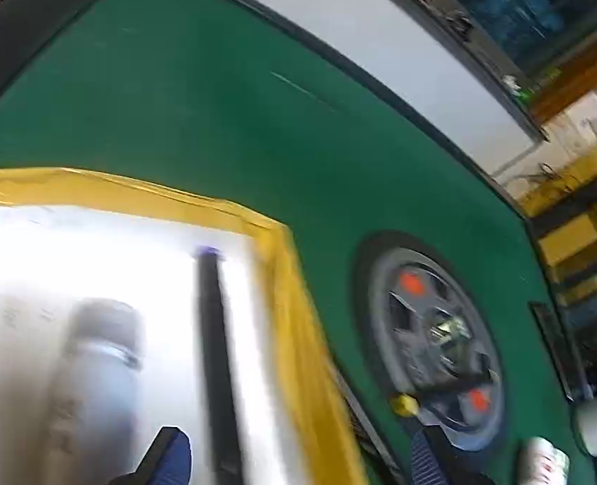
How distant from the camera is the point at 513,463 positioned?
348 mm

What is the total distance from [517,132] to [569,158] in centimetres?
31.1

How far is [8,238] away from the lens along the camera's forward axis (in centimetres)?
16.5

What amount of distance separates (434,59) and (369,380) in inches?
48.58

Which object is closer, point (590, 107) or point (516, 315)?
point (516, 315)

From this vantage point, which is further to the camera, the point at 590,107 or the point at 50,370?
the point at 590,107

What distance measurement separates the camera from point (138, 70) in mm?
312

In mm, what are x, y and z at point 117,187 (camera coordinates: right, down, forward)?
(-80, -27, 184)

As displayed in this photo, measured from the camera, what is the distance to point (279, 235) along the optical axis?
0.766ft

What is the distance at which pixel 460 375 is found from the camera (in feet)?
1.170

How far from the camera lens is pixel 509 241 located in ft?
2.213

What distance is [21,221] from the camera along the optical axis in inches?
6.73

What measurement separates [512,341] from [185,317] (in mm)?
421

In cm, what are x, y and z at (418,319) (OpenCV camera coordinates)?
(10.2, 6.4, 36.0)

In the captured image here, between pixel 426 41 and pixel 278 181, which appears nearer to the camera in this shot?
pixel 278 181

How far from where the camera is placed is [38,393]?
14.4cm

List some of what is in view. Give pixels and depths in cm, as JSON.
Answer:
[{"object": "white bottle", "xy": [95, 392], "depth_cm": 14.5}, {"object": "yellow-rimmed tray", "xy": [322, 415], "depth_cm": 19.3}]

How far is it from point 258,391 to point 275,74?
0.350 meters
